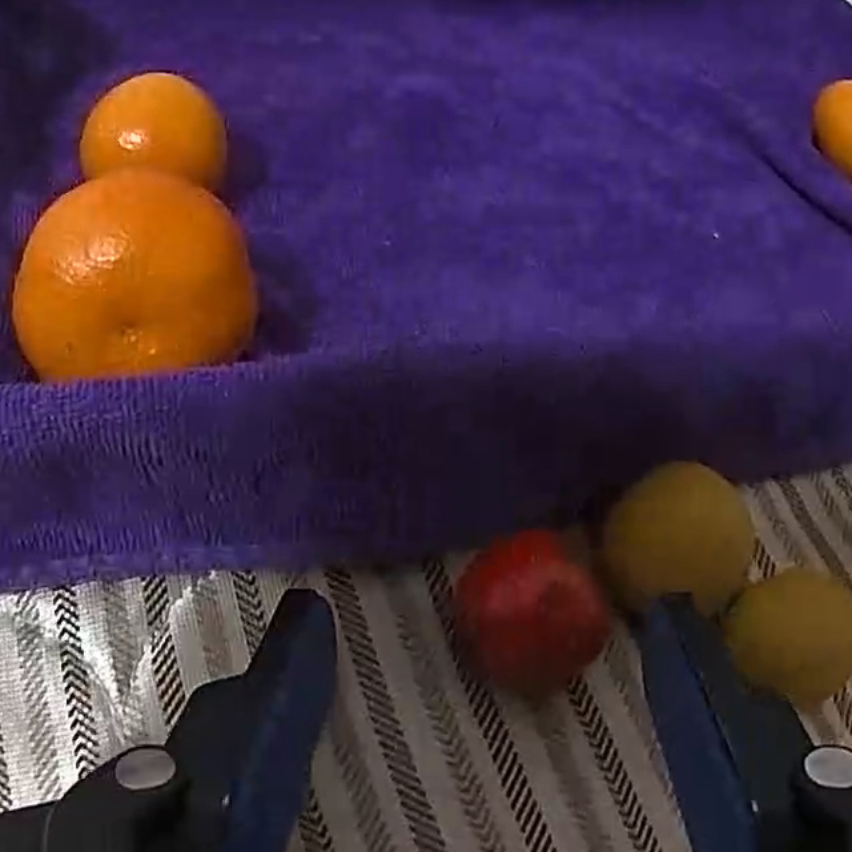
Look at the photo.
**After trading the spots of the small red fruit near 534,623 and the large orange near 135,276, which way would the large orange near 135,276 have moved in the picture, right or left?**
right

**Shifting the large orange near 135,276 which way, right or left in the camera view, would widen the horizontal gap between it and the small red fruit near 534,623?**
left

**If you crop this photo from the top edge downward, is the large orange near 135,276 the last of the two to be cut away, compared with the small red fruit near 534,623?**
no

